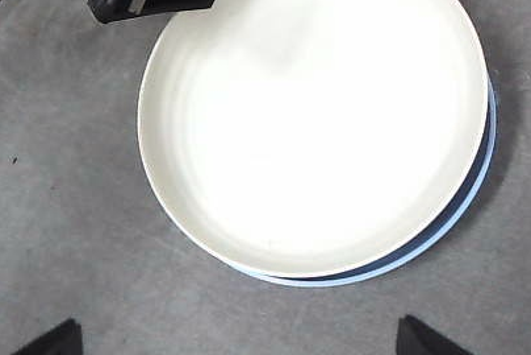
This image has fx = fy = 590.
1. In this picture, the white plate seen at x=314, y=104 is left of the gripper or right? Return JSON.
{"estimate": "right"}
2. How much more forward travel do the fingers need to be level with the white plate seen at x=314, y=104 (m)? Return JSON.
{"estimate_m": 0.272}
